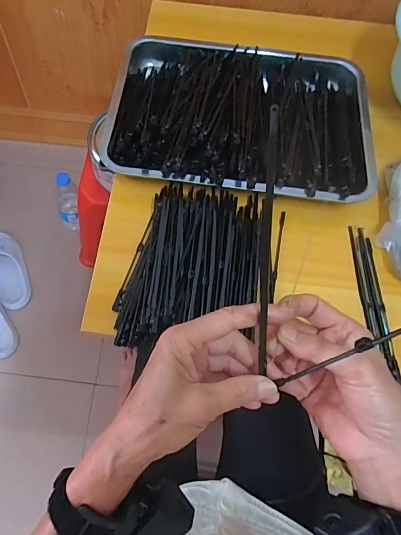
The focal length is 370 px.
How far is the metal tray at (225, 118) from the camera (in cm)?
49.6
